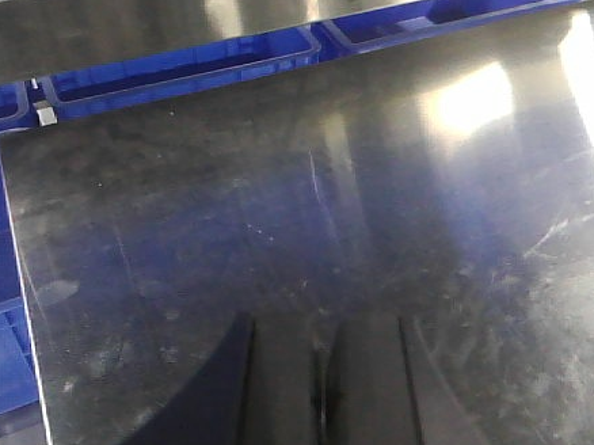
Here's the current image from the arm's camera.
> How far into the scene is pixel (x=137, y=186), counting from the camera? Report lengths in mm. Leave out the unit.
454
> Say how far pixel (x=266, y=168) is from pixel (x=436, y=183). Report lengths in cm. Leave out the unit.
12
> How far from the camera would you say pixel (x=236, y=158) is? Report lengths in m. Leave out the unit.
0.48
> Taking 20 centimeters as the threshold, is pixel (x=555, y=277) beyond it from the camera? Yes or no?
Yes.
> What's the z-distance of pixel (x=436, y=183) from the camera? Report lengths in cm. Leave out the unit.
45
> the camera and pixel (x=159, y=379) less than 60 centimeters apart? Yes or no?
Yes.
